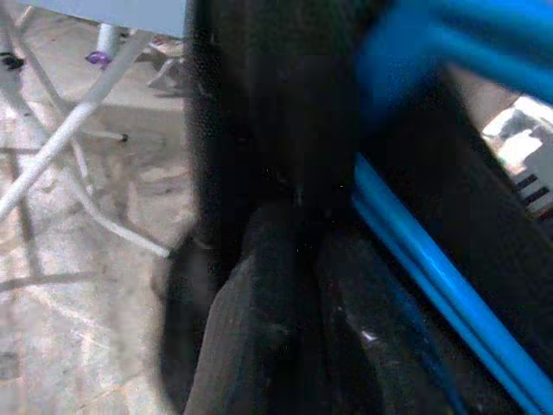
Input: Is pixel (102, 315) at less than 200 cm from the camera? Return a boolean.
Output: true
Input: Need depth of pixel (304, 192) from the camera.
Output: 8.1 cm.
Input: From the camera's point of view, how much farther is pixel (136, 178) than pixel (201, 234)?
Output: That's about 98.6 cm.
